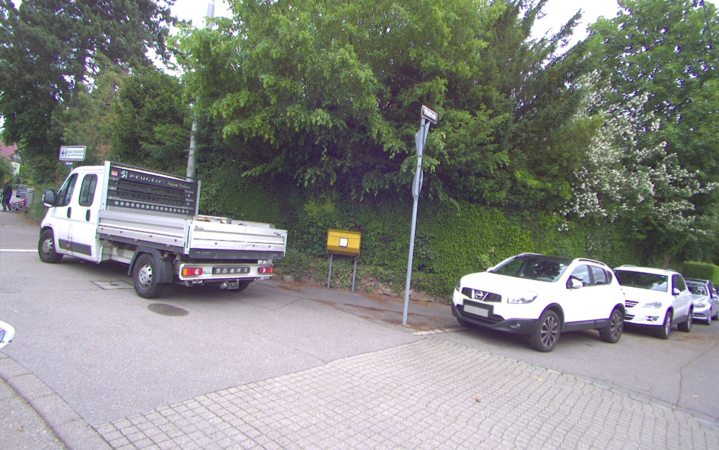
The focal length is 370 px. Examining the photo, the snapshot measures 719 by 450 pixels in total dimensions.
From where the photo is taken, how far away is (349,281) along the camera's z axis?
9772 mm

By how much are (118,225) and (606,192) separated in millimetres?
12475

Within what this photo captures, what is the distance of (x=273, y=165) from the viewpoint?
906cm

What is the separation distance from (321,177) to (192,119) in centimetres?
382

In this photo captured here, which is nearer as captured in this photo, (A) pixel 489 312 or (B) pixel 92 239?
(A) pixel 489 312

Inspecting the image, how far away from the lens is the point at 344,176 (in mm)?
9384

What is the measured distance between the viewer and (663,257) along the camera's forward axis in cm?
1599

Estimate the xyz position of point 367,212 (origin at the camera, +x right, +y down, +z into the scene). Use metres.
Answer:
(0.17, -0.56, 9.66)

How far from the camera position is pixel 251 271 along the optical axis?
22.2 feet

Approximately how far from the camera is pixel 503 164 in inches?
373

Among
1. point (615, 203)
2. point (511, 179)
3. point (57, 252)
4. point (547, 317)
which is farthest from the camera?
point (615, 203)

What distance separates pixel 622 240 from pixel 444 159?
26.8ft

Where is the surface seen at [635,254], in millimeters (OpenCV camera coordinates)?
(10204, 691, 13740)

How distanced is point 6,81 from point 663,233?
24.8 meters

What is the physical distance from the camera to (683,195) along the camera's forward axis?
11.5 m

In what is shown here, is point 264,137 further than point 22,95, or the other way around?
point 22,95

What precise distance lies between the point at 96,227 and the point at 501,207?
9.25 meters

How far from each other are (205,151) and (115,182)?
3642mm

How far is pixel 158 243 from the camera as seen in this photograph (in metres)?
5.93

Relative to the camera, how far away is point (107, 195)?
700 centimetres

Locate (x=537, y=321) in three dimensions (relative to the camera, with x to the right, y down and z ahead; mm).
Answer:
(2835, 1330, 5930)

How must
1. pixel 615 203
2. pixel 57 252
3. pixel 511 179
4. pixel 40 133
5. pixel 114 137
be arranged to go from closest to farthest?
1. pixel 57 252
2. pixel 511 179
3. pixel 615 203
4. pixel 114 137
5. pixel 40 133

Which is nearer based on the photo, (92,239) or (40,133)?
(92,239)
